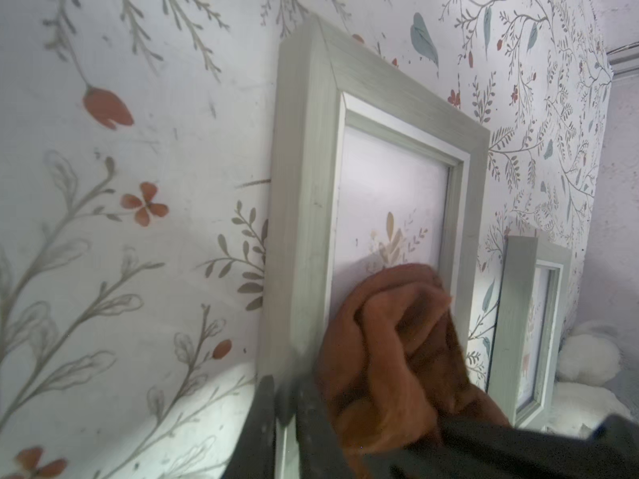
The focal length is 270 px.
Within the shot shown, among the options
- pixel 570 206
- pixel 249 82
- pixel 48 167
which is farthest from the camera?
pixel 570 206

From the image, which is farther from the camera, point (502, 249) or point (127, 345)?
point (502, 249)

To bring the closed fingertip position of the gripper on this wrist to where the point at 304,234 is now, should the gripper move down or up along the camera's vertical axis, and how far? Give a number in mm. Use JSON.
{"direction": "up", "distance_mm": 51}

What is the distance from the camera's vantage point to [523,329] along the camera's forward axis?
25.7cm

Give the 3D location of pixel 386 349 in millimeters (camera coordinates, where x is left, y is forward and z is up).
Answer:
(-24, 103, -38)

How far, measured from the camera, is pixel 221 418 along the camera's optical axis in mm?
100

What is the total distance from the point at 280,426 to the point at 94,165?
3.78 inches

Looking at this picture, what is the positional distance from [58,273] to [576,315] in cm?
65.7

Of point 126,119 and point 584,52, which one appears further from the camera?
point 584,52

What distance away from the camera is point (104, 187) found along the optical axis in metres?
0.07

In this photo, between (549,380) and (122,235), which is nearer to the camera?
(122,235)

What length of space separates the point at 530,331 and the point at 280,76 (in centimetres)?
35.6

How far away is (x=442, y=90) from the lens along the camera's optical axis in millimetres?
173

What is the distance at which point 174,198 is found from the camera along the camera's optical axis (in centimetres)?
8.2

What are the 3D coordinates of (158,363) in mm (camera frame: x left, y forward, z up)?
(53, 84, -38)

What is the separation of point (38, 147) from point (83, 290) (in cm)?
3.7

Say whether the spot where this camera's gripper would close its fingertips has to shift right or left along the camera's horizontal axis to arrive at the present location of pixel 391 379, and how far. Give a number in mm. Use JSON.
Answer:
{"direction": "right", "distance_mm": 34}

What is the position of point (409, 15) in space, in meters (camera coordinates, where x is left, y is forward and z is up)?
(-0.047, 0.147, 0.112)

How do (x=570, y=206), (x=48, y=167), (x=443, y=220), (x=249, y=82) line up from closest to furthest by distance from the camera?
1. (x=48, y=167)
2. (x=249, y=82)
3. (x=443, y=220)
4. (x=570, y=206)

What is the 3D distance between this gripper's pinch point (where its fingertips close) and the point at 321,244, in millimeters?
49

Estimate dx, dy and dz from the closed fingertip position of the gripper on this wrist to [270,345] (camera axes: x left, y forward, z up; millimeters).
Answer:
(9, 6, 12)

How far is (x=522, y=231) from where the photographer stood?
0.29 meters

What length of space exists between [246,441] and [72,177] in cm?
7.8

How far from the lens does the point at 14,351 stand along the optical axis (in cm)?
6.2

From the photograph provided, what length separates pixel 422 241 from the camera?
0.16m

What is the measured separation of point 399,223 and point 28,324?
0.15 m

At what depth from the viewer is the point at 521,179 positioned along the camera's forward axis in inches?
10.83
